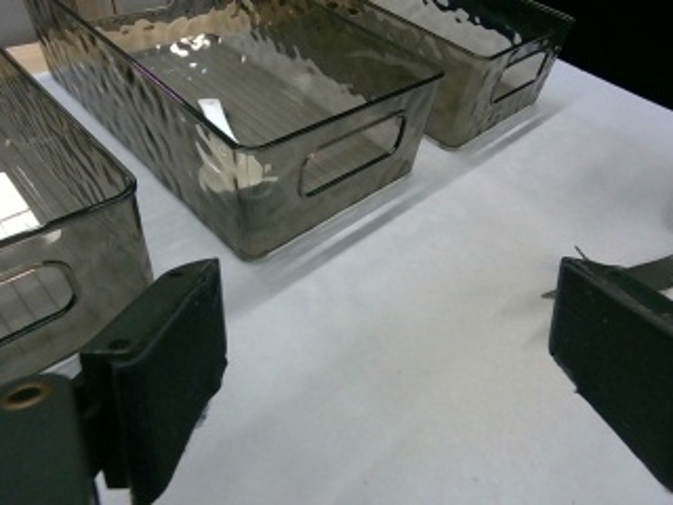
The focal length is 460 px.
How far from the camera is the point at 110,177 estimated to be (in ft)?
0.64

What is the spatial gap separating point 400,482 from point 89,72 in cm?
29.9

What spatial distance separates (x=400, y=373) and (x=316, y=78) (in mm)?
249

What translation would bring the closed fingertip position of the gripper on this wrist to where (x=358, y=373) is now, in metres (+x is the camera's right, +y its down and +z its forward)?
(-0.003, 0.051, 0.106)

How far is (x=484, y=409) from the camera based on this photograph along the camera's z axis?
213 mm

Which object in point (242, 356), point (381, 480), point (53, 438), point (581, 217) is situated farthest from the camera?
point (581, 217)

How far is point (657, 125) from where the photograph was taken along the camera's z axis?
43.5 centimetres

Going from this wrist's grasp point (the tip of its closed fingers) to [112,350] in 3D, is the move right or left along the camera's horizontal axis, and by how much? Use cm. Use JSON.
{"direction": "left", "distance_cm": 4.5}

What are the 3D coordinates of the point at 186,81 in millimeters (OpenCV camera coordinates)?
(-122, -140, 375)

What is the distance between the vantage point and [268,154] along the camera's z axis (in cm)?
20.7

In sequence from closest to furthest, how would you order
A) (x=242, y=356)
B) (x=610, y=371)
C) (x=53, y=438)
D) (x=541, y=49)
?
1. (x=53, y=438)
2. (x=610, y=371)
3. (x=242, y=356)
4. (x=541, y=49)

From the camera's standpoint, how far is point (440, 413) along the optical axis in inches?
8.25

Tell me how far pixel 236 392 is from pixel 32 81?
172 millimetres

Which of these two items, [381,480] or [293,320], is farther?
[293,320]

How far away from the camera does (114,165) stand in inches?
7.29

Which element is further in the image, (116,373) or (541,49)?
(541,49)

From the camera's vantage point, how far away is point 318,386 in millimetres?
212

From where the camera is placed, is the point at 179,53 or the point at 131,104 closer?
the point at 131,104

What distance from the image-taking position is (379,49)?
12.03 inches

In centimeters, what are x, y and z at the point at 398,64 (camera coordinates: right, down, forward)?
(4.1, -12.4, 30.0)

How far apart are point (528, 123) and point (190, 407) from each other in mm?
407

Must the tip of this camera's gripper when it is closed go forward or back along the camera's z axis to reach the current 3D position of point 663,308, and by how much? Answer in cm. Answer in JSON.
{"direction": "back", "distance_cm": 4.0}

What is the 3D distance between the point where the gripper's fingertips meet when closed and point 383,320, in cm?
13.2

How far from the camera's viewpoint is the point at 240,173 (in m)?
0.21

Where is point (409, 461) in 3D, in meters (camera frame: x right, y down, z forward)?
(0.031, 0.089, 0.193)

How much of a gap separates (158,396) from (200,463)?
13.4 cm

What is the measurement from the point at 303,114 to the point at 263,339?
205 millimetres
